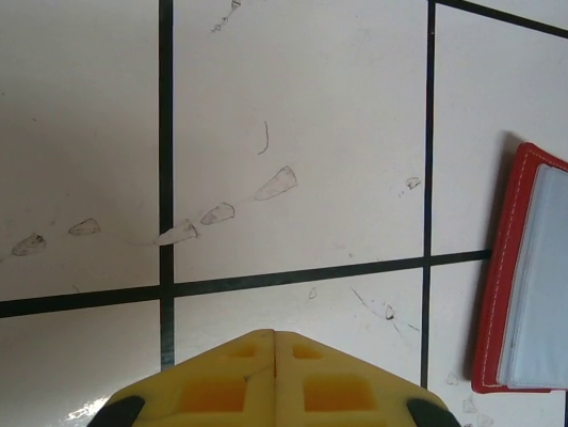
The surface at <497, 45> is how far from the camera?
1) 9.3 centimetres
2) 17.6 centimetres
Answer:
2
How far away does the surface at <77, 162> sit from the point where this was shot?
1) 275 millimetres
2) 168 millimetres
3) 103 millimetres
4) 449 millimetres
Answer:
3
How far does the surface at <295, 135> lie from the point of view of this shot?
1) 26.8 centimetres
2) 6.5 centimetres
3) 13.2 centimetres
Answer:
3
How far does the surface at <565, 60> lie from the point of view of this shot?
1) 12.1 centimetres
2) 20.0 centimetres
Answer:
2
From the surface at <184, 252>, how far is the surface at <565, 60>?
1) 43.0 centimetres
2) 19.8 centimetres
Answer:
2
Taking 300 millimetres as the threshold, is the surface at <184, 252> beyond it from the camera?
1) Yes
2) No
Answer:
2
